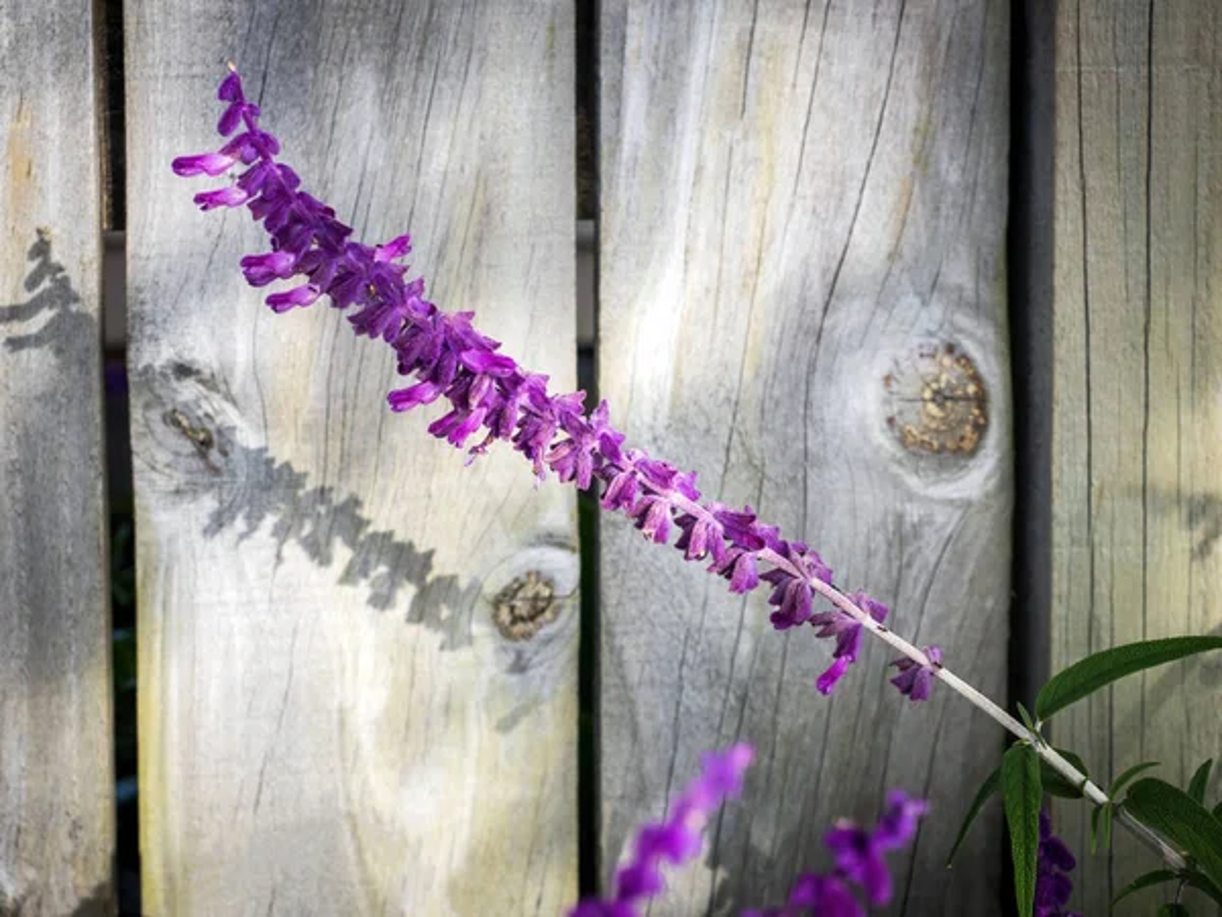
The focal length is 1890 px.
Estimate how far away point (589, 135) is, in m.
0.479
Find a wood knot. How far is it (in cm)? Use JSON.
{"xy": [937, 402], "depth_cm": 47.7}
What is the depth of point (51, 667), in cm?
46.9
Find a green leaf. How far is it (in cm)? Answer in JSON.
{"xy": [974, 810], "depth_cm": 40.1}
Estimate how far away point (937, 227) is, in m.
0.477
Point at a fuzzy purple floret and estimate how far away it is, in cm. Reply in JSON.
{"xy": [504, 390], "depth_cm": 38.1}
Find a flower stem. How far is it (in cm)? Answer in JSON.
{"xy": [1005, 720], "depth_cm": 39.2}
